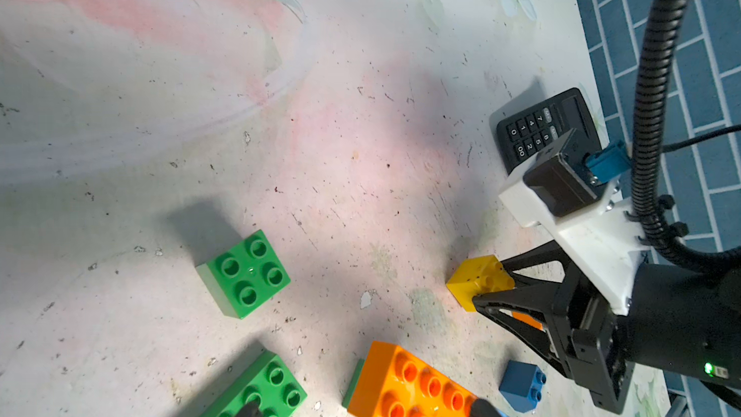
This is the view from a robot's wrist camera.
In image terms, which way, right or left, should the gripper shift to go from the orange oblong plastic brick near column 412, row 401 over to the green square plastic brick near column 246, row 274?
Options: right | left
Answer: left
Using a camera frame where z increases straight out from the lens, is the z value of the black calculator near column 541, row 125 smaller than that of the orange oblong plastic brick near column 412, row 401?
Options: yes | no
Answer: no
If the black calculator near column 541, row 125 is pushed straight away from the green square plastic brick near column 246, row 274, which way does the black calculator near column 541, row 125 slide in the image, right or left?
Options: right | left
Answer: right
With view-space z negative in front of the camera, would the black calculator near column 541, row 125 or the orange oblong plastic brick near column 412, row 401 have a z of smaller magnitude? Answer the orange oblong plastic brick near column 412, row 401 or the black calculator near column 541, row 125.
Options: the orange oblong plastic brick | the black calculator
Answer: the orange oblong plastic brick
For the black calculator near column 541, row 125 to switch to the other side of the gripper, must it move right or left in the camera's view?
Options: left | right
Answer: left
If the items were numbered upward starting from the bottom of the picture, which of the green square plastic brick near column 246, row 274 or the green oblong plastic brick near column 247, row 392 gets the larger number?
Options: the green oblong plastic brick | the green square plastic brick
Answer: the green square plastic brick
